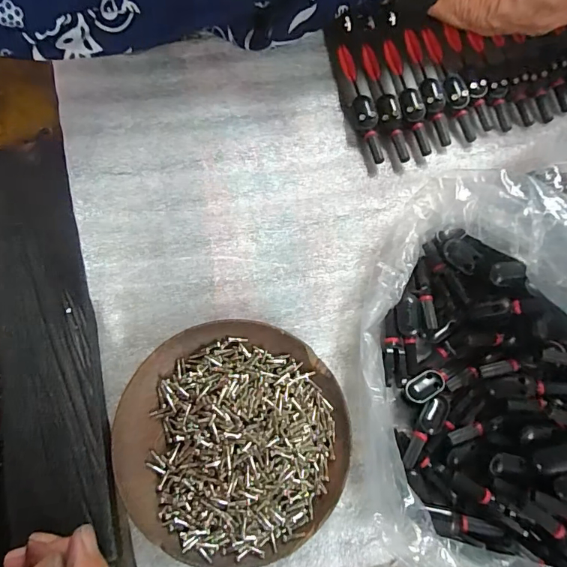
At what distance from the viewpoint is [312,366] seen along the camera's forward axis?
0.738ft

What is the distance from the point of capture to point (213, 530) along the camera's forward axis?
7.92 inches

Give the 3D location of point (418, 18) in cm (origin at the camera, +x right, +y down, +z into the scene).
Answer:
(8.5, -16.9, 28.8)

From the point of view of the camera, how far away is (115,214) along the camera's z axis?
241mm

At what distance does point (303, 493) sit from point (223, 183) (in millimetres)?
175

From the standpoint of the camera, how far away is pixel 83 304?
0.224 metres

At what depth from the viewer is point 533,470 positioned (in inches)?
8.53

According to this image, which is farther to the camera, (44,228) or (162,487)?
(44,228)

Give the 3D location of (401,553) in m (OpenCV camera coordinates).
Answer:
(0.052, 0.121, 0.193)

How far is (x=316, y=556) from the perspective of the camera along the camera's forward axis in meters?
0.217

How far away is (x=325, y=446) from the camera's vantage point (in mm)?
218

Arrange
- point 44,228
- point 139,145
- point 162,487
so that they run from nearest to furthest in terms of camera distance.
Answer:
point 162,487 < point 44,228 < point 139,145

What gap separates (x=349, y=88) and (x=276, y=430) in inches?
8.24

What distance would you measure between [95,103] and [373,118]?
16.5cm

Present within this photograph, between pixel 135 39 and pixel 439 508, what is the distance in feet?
0.951

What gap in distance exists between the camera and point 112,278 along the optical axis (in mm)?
233

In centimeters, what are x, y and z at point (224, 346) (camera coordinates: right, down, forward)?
(-3.1, 3.3, 22.4)

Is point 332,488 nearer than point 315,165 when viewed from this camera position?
Yes

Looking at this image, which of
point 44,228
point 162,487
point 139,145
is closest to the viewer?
point 162,487

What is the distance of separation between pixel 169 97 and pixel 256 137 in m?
0.058

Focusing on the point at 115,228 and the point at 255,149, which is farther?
the point at 255,149

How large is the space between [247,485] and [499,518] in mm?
124

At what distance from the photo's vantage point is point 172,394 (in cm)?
21.4
